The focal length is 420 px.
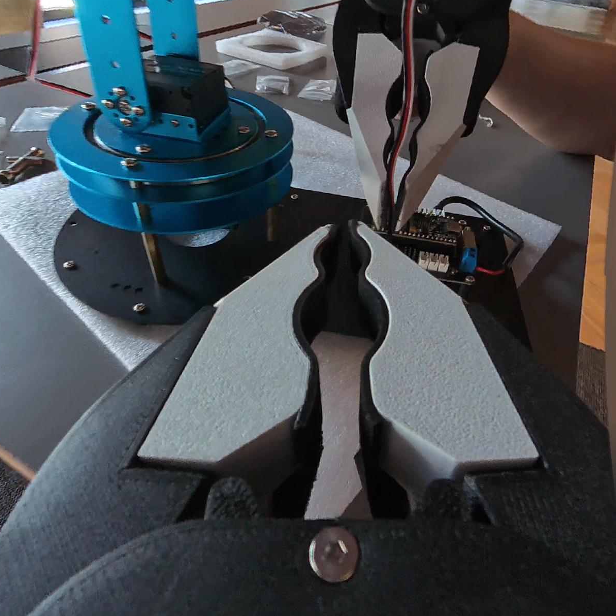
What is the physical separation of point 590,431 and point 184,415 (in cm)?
6.8

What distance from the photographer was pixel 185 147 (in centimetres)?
20.2

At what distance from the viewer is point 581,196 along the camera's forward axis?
338 millimetres

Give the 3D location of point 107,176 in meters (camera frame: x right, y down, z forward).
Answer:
(-0.084, -0.058, 0.183)

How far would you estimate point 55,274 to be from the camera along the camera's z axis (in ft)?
0.82

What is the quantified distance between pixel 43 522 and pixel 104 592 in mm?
18

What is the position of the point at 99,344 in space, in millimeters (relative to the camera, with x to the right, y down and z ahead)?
(-100, 16, 220)

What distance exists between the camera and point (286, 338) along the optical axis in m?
0.09

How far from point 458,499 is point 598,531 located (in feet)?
0.06

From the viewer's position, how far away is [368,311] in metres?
0.10

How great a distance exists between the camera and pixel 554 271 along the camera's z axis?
0.27m

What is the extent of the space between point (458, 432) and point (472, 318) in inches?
1.17

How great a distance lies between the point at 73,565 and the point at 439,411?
0.182ft

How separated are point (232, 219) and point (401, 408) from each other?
0.16 meters

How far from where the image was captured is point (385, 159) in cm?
20.7

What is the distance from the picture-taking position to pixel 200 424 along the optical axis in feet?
0.24

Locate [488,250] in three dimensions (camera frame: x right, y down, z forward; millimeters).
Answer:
(123, -40, 265)

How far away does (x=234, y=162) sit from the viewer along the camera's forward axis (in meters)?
0.19
